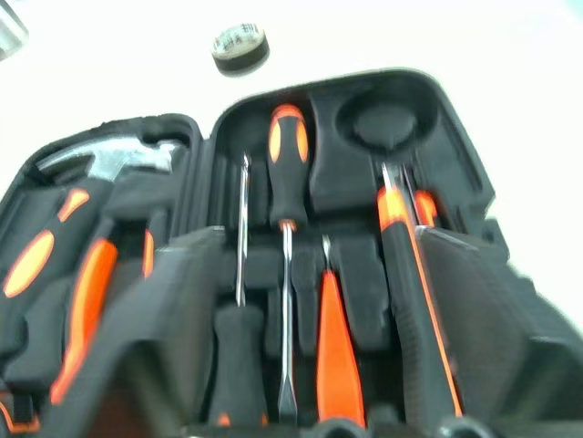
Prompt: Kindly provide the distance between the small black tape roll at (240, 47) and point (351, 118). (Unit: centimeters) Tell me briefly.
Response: It comes to 13.8 cm.

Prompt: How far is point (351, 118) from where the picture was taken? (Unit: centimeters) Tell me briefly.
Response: Maybe 21.9 cm.

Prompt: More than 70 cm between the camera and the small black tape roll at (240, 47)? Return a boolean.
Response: false

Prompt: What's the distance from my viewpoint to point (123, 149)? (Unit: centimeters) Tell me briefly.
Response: The depth is 24.5 cm.

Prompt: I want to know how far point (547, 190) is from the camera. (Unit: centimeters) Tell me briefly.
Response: 18.6 cm.

